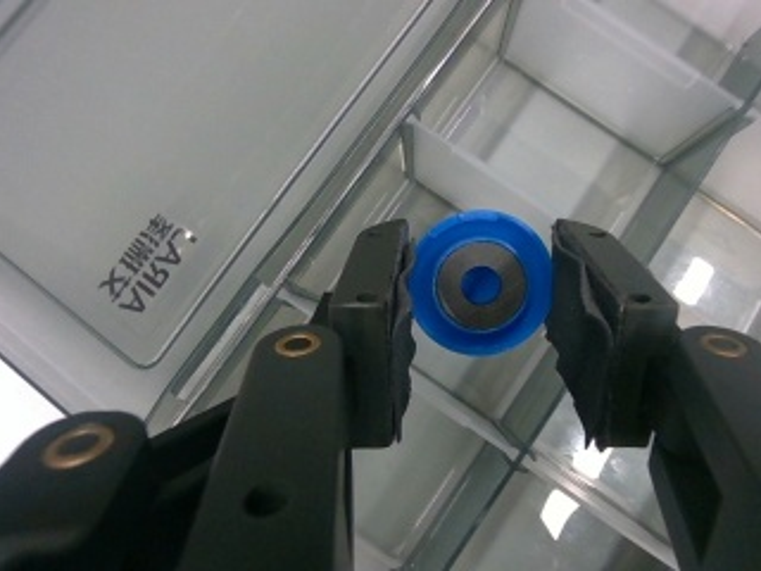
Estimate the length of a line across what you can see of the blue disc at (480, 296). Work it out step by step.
True size ≈ 2.7 cm
Endpoints: (480, 210), (480, 353)
Apparent size = 353 - 210 = 143 px
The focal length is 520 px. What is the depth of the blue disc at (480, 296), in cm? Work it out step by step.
Depth = focal length × true size / apparent size = 520 × 2.7 / 143 = 9.8 cm
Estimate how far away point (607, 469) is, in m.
0.151
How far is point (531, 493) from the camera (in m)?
0.149
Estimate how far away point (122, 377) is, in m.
0.137
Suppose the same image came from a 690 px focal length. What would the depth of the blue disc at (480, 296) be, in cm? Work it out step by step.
Depth = focal length × true size / apparent size = 690 × 2.7 / 143 = 13.0 cm
